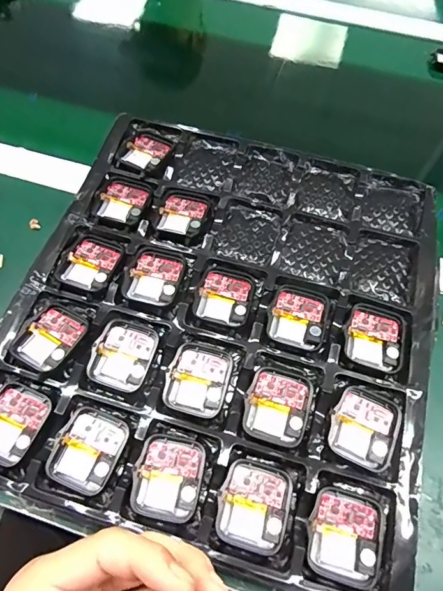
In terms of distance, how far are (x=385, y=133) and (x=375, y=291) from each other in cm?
80.4

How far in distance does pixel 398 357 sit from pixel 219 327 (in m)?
0.11

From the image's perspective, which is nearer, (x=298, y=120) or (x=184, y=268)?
(x=184, y=268)

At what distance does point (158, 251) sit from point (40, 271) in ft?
0.27

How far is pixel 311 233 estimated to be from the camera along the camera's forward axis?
1.001ft

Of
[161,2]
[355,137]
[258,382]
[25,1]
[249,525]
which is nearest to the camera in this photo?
[249,525]

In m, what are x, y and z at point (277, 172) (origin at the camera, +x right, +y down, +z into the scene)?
(0.046, -0.101, 0.331)

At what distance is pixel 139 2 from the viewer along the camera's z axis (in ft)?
3.52

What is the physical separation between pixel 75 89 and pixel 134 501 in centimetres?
106.7

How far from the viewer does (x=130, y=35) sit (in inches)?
41.33

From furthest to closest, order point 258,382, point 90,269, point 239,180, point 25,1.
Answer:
point 25,1 > point 239,180 > point 90,269 > point 258,382

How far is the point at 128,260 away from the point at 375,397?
18.5cm

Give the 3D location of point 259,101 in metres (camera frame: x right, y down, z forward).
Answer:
(0.094, -0.482, 1.003)

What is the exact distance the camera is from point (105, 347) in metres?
0.26

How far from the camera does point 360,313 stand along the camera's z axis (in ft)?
0.88

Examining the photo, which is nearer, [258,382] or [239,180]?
[258,382]

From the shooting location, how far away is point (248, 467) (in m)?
0.23

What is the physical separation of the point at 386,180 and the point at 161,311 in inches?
8.18

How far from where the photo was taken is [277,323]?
0.875 ft

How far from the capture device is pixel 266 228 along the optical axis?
30.7cm

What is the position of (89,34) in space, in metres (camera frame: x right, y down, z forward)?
(-0.307, -0.608, 0.943)

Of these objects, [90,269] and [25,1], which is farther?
[25,1]
